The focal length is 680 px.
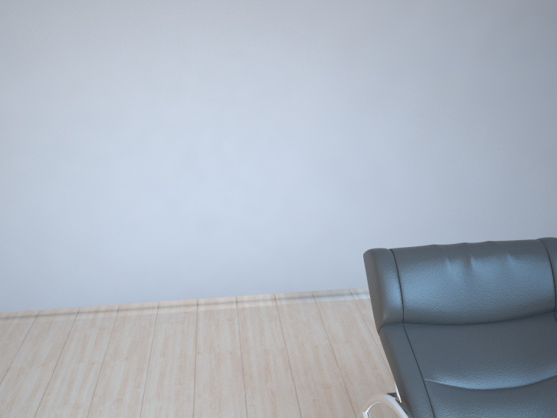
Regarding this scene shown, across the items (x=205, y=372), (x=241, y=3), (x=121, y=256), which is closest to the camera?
(x=205, y=372)

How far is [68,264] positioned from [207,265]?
845mm

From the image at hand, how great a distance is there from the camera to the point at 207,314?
13.7ft

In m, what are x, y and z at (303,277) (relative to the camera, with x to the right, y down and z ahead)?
(0.16, 0.44, 4.33)

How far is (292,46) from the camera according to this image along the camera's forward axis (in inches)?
154

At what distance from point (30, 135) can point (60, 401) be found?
1538mm

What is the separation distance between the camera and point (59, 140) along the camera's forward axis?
12.9 ft

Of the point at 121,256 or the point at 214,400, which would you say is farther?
the point at 121,256

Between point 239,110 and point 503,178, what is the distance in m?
1.71

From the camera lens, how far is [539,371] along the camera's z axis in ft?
7.50

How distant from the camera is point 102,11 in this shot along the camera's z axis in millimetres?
3760

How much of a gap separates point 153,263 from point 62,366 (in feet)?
2.85

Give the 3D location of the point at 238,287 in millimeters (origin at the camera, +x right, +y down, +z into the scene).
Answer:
(-254, 503, 4311)

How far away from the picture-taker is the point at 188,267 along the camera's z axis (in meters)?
4.24

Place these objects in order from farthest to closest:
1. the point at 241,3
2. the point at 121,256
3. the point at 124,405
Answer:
the point at 121,256, the point at 241,3, the point at 124,405

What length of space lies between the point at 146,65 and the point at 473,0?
1896mm

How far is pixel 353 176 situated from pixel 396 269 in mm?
1800

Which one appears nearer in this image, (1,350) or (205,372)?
(205,372)

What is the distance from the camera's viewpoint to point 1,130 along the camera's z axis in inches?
153

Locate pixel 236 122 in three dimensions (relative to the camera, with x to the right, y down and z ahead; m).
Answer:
(-0.25, -0.51, 4.01)

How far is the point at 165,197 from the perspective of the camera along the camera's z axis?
4096 millimetres

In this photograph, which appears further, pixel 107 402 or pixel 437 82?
pixel 437 82

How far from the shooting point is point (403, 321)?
2.40 metres
